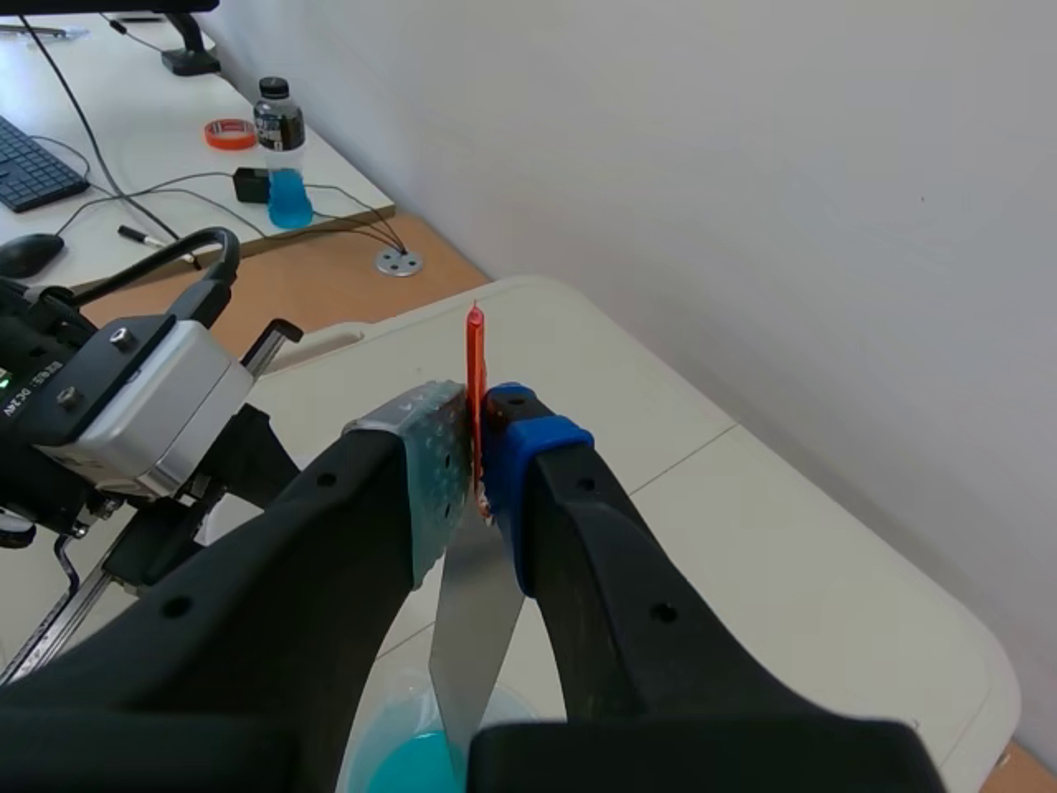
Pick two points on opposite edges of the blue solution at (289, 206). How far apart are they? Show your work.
Actual size ≈ 9.1 cm
Edges: (284, 170), (293, 229)
Apparent size = √((293 − 284)² + (229 − 170)²) = 60 px
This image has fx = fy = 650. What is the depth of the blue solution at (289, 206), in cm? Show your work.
Depth = focal length × actual size ÷ apparent size = 650 × 9.1 ÷ 60 = 98.6 cm
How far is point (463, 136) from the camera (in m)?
0.952
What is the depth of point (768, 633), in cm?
44.5
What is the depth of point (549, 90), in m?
0.791
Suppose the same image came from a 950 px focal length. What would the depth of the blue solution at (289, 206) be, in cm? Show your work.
Depth = focal length × actual size ÷ apparent size = 950 × 9.1 ÷ 60 = 144.1 cm
